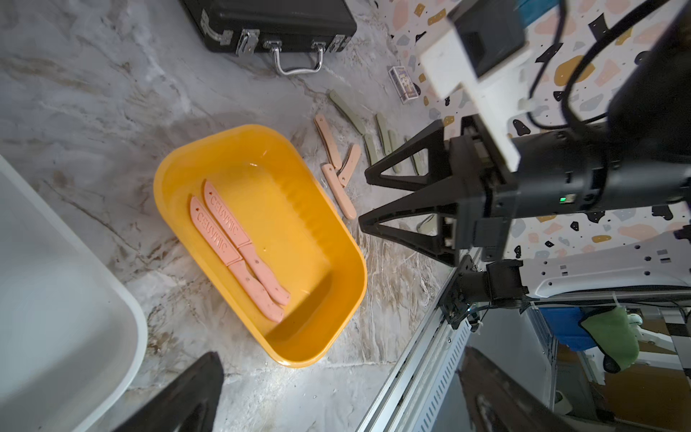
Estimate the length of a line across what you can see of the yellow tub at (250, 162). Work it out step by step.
Physical size ≈ 24.2 cm
Edges: (197, 141), (340, 331)
Apparent size = sqrt((340 - 197)^2 + (331 - 141)^2) = 238 px
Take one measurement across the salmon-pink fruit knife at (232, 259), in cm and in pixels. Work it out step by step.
Physical size ≈ 16.5 cm
Edges: (190, 203), (279, 322)
Apparent size = sqrt((279 - 190)^2 + (322 - 203)^2) = 149 px
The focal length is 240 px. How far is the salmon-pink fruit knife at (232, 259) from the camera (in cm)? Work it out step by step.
Depth = focal length * physical size / apparent size = 240 * 16.5 / 149 = 26.6 cm
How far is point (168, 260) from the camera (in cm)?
25.6
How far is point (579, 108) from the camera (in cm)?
55.8
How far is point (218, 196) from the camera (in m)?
0.291
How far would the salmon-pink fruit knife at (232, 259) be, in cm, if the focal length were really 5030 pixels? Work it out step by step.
Depth = focal length * physical size / apparent size = 5030 * 16.5 / 149 = 557.0 cm
